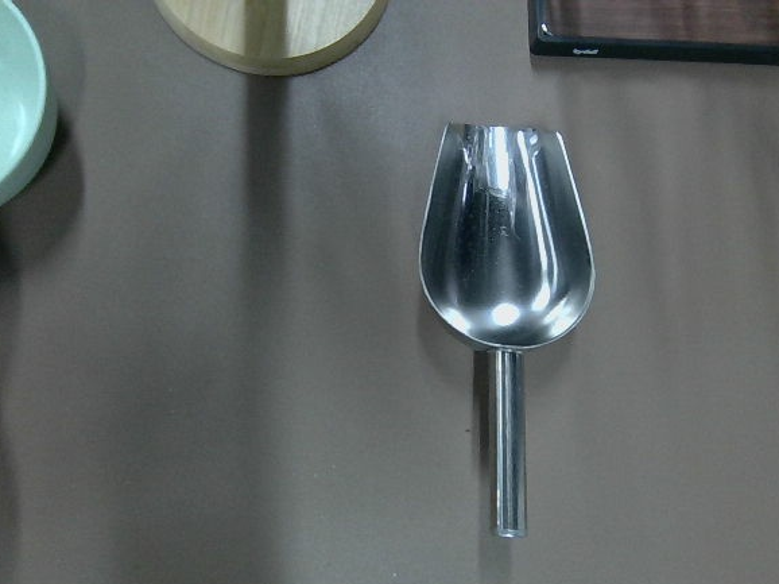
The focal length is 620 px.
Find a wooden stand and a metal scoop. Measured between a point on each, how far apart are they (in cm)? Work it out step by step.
Wooden stand: pixel (258, 37), depth ≈ 36.9 cm
Metal scoop: pixel (504, 252), depth ≈ 35.5 cm
Difference across the image ≈ 19.4 cm
Depth difference = 36.9 − 35.5 = 1.4 cm
Straight-line distance = √(difference across the image² + depth difference²) = √(19.4² + 1.4²) = 19.5 cm
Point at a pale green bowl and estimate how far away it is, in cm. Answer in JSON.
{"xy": [22, 95], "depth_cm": 34.4}
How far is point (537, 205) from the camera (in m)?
0.360
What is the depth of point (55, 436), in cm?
34.3
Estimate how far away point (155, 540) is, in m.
0.342
